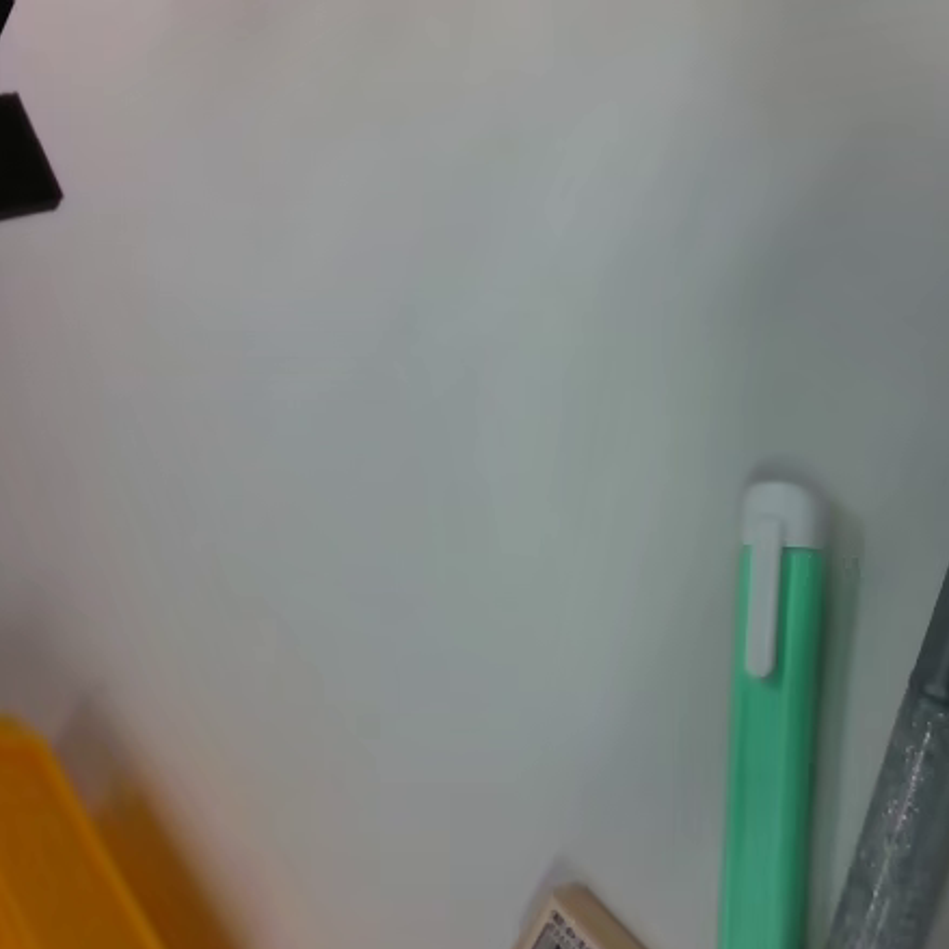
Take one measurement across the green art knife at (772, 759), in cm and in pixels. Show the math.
Physical span: about 1.6 cm
Endpoints: (726, 757), (813, 762)
Span in the image = sqrt((813 - 726)^2 + (762 - 757)^2) = 87 px
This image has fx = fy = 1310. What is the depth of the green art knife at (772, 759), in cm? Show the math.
Distance from the camera = focal length * physical span / span in the image = 1310 * 1.6 / 87 = 24.1 cm
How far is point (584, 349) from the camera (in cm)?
29.8
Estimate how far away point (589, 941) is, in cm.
26.9
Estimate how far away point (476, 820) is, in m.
0.306
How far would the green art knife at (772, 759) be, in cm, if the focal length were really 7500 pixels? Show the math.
Distance from the camera = focal length * physical span / span in the image = 7500 * 1.6 / 87 = 137.9 cm
